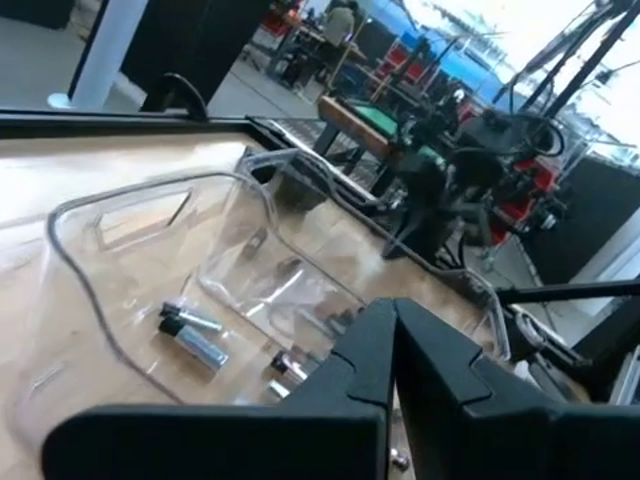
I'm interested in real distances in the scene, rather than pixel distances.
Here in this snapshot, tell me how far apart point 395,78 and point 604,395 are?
292.0 centimetres

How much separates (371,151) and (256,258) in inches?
55.30

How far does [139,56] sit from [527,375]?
11.321 ft

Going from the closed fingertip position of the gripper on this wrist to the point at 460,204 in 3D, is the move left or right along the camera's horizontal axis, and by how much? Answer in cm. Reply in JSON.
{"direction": "right", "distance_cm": 16.2}

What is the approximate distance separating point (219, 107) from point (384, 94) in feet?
5.457

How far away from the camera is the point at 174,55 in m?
3.136

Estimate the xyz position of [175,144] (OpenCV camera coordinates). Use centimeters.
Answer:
(-18.3, -12.1, 56.8)

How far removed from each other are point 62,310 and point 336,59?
5.660 m

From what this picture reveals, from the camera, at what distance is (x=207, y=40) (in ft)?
10.353

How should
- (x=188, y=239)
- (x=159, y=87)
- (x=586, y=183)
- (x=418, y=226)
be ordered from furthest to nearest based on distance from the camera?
(x=586, y=183) > (x=159, y=87) > (x=418, y=226) > (x=188, y=239)

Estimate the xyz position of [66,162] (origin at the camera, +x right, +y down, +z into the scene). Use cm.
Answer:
(-22.9, -7.1, 41.1)

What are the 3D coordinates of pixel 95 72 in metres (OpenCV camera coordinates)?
(-1.213, -0.908, 2.449)

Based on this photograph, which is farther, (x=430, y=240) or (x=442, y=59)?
(x=442, y=59)

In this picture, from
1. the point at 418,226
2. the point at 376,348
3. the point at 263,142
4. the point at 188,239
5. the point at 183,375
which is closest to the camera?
the point at 376,348

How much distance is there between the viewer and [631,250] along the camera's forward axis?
3.507 m

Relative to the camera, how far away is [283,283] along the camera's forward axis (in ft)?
1.462

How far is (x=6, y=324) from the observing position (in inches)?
10.08

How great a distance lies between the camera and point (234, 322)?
14.08 inches

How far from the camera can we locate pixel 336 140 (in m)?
1.882

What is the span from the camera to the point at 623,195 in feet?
11.962

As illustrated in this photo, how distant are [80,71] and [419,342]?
2872 millimetres

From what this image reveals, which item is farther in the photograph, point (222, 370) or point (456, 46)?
point (456, 46)

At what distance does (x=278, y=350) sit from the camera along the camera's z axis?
356mm

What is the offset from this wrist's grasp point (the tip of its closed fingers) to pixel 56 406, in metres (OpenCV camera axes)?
(-0.156, 0.066, 0.126)

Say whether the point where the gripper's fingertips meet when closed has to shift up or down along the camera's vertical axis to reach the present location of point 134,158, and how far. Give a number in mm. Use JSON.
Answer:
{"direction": "up", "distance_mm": 109}

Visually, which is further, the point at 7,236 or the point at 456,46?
the point at 456,46

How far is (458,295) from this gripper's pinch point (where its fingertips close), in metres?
0.642
